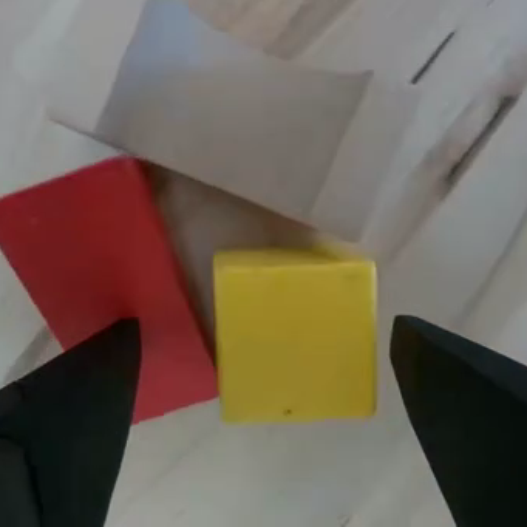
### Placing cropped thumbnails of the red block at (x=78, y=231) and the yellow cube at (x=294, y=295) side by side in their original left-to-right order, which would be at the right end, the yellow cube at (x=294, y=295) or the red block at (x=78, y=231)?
the yellow cube

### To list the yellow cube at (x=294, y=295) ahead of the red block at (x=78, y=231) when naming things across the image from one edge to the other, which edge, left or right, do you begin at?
right

